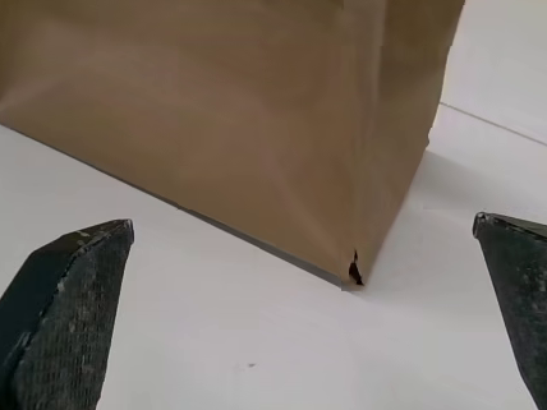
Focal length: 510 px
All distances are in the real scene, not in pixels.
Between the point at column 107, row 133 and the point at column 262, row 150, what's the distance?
about 0.079 m

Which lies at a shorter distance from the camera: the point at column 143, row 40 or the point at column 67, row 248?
the point at column 67, row 248

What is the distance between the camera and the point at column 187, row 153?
about 0.203 m

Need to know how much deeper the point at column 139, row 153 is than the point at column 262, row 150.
about 0.033 m

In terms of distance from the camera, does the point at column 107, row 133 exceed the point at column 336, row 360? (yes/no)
yes

